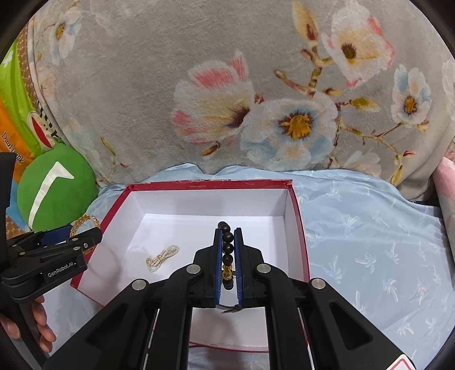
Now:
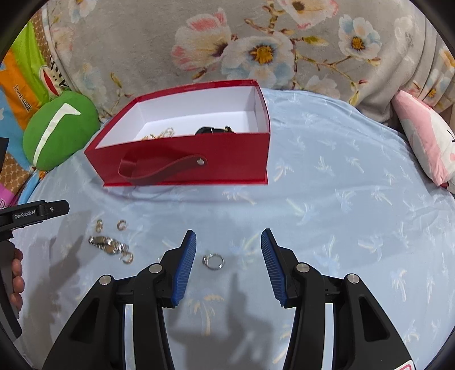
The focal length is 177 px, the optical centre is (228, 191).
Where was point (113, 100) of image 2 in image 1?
[109, 167]
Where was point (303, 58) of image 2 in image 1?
[347, 129]
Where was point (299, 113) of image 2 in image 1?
[339, 215]
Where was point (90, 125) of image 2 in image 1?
[86, 192]
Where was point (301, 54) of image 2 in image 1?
[346, 123]
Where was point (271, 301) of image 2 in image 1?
out of view
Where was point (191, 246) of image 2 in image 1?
on the gripper
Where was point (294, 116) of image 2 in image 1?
[333, 222]
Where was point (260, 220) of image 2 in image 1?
out of view
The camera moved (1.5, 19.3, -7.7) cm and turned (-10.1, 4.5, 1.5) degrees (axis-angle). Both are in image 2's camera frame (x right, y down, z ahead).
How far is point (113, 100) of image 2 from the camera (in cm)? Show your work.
Match in image 1: (109, 167)
Lens distortion: too large to triangulate
Depth ~ 48.2 cm
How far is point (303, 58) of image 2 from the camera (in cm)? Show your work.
Match in image 1: (347, 129)
Lens distortion: too large to triangulate
Depth ~ 37.2 cm
